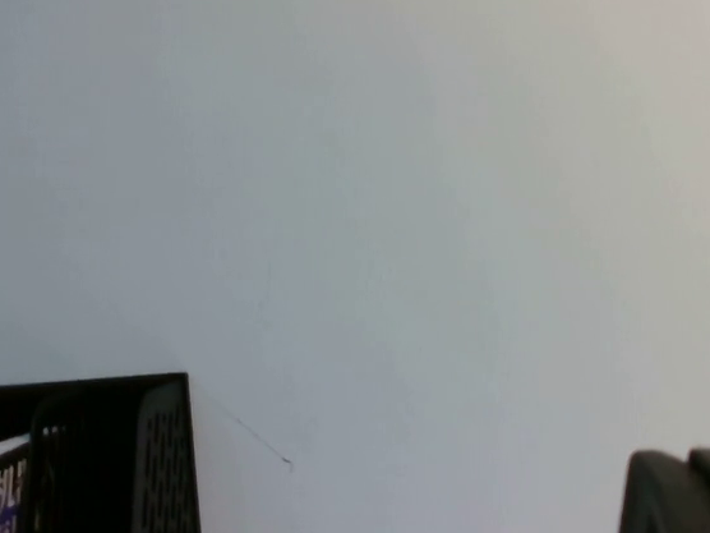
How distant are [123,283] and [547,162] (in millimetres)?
351

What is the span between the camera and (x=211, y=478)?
0.63 metres

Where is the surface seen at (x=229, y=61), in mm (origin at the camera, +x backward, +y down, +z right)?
(-625, -161, -99)

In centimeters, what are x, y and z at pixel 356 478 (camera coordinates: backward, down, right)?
(-61.6, 17.0, 0.2)

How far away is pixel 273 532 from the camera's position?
62.3 cm

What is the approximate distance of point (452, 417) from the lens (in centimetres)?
60.8

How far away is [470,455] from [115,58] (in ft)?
1.39

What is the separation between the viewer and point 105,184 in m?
0.64

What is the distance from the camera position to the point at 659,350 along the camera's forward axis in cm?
59.1

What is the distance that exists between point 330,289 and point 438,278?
0.285ft

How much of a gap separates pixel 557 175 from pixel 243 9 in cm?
27.8

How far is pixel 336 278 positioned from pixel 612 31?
0.925 ft

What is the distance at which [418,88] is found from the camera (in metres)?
0.61

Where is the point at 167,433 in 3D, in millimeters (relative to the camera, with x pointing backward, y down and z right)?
(-579, 125, -139)

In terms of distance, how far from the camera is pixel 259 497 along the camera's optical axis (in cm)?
62.4

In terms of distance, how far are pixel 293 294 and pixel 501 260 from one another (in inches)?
6.58

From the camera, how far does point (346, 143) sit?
2.021 ft

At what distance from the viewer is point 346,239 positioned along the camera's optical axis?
0.62m
